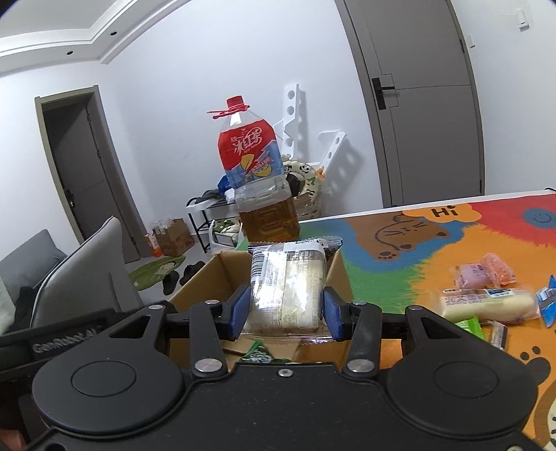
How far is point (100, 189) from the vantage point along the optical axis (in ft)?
7.694

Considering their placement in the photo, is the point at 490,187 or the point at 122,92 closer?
the point at 490,187

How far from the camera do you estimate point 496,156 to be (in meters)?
1.271

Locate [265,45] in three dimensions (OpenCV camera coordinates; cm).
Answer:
(-14.8, -137.1, 158.3)

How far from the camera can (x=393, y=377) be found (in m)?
0.050

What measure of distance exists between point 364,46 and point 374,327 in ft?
6.354

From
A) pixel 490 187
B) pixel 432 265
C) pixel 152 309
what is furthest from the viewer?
pixel 490 187

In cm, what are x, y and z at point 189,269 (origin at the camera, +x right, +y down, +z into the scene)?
(-77.3, 32.1, 198.4)

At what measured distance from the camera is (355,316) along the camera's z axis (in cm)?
9.4

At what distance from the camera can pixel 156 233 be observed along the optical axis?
2.443 metres

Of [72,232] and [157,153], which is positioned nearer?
[72,232]

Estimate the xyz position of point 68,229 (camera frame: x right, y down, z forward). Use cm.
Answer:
(-191.1, 0.0, 169.3)

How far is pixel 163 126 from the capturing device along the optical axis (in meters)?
2.110

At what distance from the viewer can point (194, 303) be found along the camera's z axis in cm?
26.7

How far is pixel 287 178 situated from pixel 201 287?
4.792ft

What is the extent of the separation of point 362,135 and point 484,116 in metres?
0.952

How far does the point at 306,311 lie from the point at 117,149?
115.14 inches

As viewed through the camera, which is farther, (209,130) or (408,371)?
(209,130)

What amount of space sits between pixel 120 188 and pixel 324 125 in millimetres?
2144

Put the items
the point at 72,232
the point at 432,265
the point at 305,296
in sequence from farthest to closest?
the point at 72,232
the point at 432,265
the point at 305,296

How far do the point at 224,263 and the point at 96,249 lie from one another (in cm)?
30.0

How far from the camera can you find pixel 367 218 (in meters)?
0.522

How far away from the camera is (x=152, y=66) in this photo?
1845 mm
